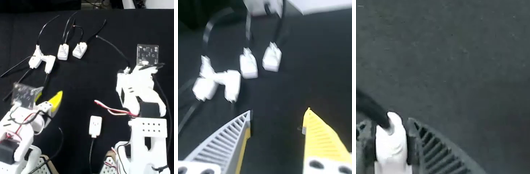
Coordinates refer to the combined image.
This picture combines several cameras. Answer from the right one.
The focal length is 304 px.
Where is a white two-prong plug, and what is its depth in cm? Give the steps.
Location: (392, 158)
Opposite edges: (375, 150), (407, 150)
Size in pixels = 407 - 375 = 32 px
Real size ≈ 1.2 cm
Distance = focal length * real size / size in pixels = 304 * 1.2 / 32 = 11.4 cm
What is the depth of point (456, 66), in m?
0.268
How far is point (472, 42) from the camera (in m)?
0.276
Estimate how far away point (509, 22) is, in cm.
28.2
